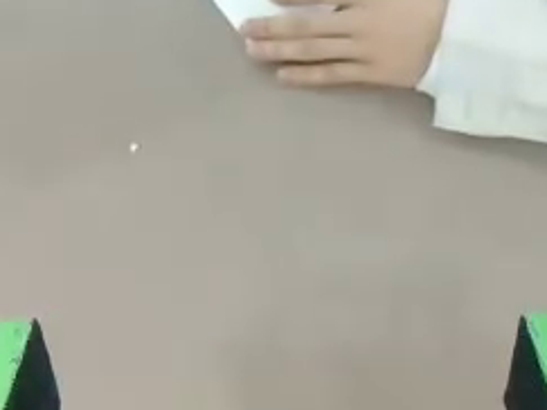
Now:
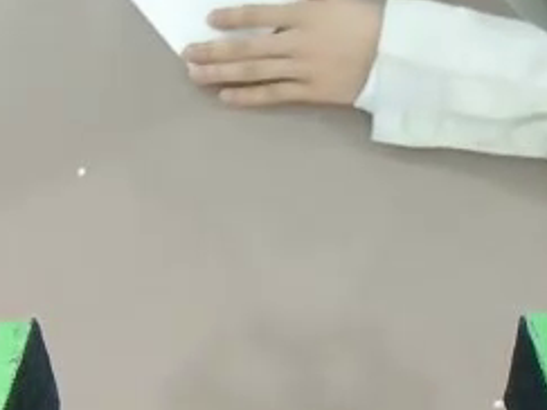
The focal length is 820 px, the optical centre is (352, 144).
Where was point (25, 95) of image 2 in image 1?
[79, 67]
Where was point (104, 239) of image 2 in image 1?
[153, 218]
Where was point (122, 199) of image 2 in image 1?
[173, 177]
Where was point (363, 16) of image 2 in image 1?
out of view
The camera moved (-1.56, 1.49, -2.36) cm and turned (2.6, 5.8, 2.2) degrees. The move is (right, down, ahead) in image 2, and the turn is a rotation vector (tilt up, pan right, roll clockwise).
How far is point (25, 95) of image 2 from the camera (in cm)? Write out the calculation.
Same point in image 1: (79, 67)
Lens distortion: too large to triangulate
Estimated depth ≈ 58.6 cm
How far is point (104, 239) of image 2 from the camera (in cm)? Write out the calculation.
Same point in image 1: (153, 218)
Lens distortion: too large to triangulate
Estimated depth ≈ 55.6 cm
